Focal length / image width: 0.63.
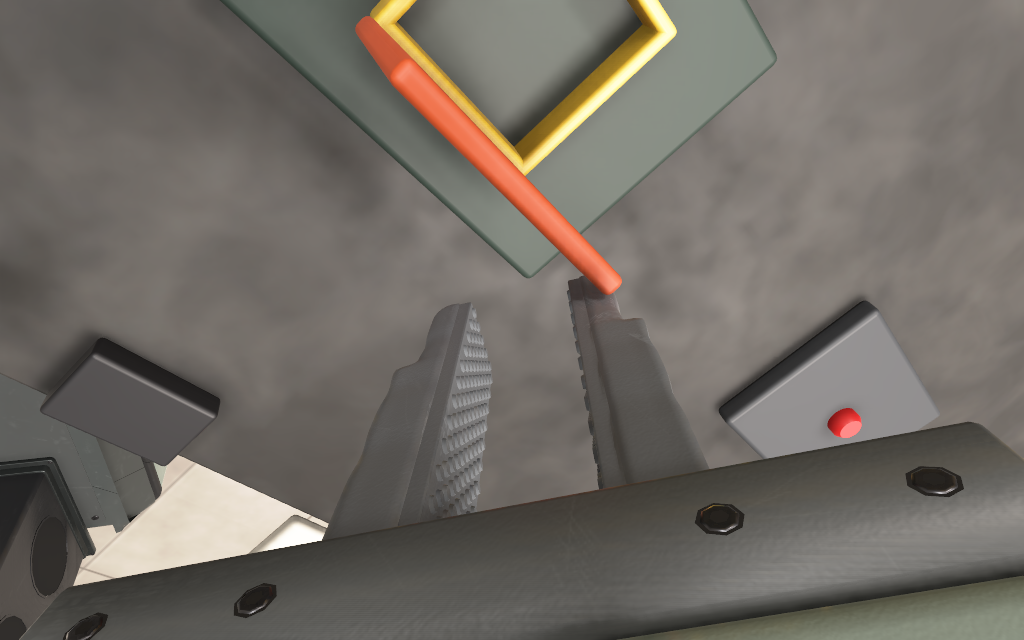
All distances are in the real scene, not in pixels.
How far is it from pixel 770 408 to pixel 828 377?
32 millimetres

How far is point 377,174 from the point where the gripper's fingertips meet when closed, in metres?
0.085

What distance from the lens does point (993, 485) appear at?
0.200ft

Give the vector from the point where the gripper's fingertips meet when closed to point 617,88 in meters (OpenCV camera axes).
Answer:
(0.028, -0.075, 0.019)

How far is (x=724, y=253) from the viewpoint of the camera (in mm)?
282

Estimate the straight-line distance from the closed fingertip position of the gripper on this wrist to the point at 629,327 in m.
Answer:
0.051

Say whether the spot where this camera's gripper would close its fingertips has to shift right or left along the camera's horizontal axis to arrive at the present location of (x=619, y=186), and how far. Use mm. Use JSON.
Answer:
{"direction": "right", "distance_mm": 35}

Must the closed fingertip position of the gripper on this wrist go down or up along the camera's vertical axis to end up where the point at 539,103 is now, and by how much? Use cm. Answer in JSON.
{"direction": "up", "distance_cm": 7.4}

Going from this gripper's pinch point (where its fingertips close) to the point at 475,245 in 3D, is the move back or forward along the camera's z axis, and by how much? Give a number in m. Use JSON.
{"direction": "forward", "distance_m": 0.066}

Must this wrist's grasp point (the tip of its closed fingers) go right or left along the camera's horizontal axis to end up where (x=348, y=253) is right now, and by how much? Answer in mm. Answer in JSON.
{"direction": "left", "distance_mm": 65}

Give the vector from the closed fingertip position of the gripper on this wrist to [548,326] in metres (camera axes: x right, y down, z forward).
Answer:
(0.011, 0.000, 0.097)

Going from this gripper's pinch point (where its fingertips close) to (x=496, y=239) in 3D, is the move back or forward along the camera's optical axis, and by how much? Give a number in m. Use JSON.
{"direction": "forward", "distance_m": 0.056}

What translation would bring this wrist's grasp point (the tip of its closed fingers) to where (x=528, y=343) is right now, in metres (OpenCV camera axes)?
(0.002, 0.008, 0.100)

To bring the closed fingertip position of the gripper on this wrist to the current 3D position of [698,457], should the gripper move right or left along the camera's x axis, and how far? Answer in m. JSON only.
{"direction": "right", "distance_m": 0.022}

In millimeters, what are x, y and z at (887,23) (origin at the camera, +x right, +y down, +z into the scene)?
(138, -109, 240)

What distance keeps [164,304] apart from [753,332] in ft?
0.835

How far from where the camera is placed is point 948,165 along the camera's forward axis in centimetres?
28.4

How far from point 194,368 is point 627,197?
0.182m

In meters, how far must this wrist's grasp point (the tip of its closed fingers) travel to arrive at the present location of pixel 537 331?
0.097

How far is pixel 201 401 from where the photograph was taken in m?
0.253
